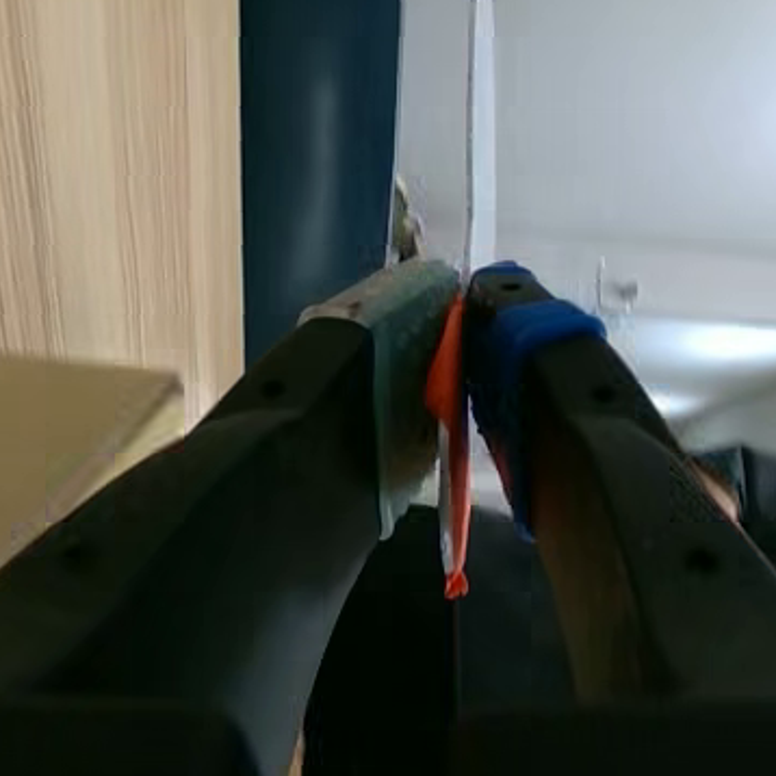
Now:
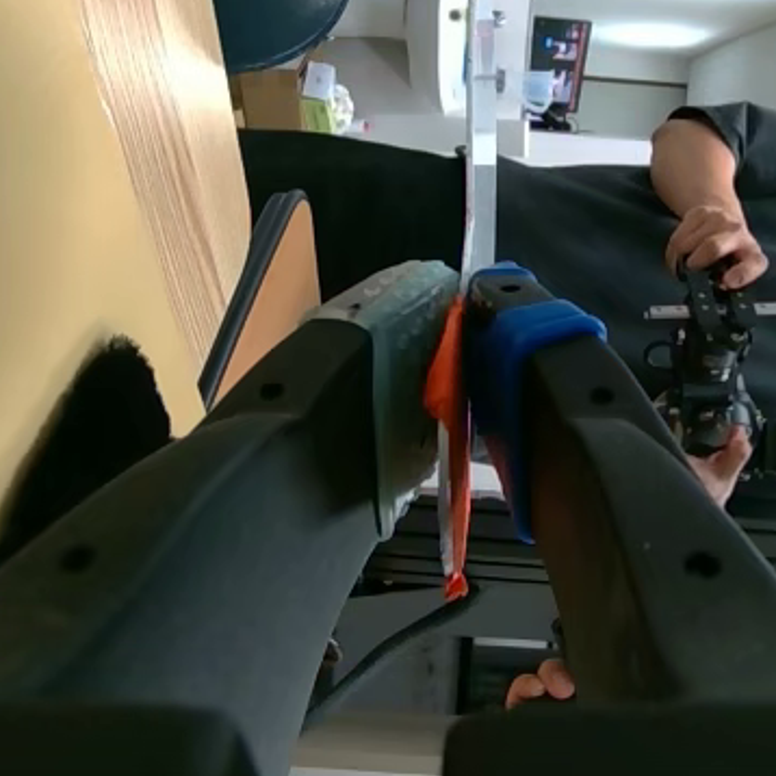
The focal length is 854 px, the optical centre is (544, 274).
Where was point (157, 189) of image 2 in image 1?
hidden
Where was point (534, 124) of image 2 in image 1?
hidden
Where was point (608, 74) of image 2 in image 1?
hidden
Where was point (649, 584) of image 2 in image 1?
on the gripper
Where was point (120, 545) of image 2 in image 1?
on the gripper
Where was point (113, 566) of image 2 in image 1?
on the gripper
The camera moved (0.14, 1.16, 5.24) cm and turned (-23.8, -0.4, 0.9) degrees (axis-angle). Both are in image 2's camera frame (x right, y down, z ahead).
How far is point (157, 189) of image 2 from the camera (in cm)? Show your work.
Match in image 1: hidden, so can't triangulate
Depth: about 43.6 cm
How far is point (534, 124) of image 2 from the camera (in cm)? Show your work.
Match in image 1: hidden, so can't triangulate
Depth: about 263.9 cm
